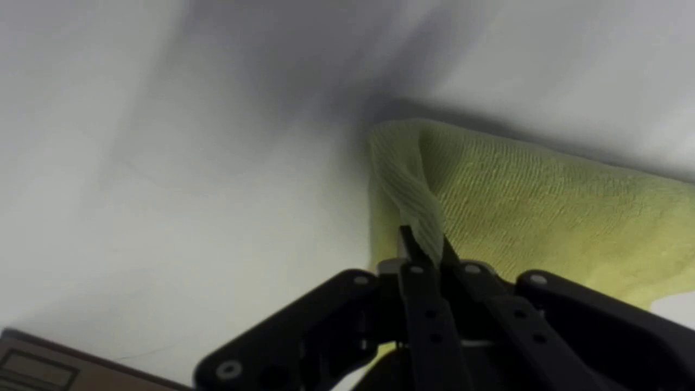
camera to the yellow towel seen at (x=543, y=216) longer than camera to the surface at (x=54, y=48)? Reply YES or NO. YES
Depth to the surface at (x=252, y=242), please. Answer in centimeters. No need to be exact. ~22 centimeters
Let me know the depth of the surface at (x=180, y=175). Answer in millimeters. ~193 millimeters
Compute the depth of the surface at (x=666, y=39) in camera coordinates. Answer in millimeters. ~173 millimeters
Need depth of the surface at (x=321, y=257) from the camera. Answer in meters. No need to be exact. ~0.22 meters
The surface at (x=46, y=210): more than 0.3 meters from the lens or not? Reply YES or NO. NO
